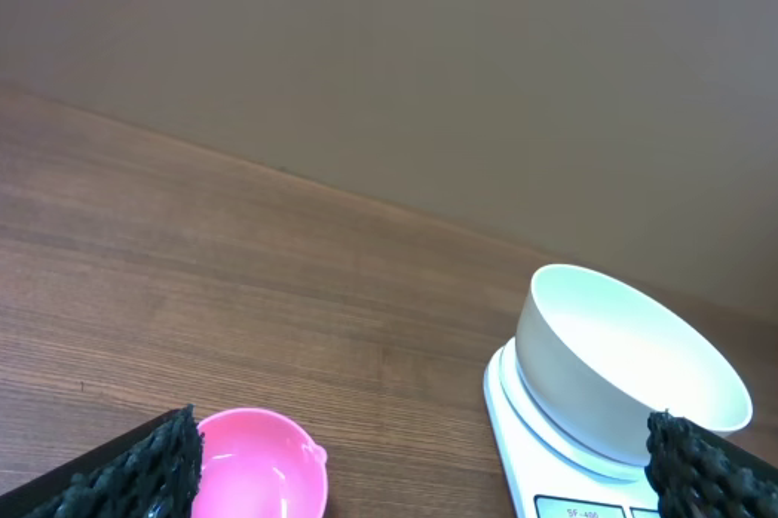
Input: Lateral shift needed to align the end effector with the white bowl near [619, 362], in m? Leave out the unit. Positive means right.
Output: +0.156
Input: Lateral shift needed to align the end effector with the white scale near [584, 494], in m? Leave out the unit. Count right as positive.
Output: +0.095
Input: Lateral shift needed to align the end effector with the pink scoop, in m? Leave out the unit. Use signs: + is right.
Output: -0.085
Input: Vertical offset of the pink scoop w.r.t. gripper axis, gripper frame. (in m) Leave out the unit. Positive means up.
Output: -0.130
Input: Along the tool's pointing axis, how far past the tip is the white bowl, in m? Leave out the unit.
Output: 0.260
Input: What's the approach distance from the fingertips to the pink scoop, in m? Leave out the unit.
Output: 0.096
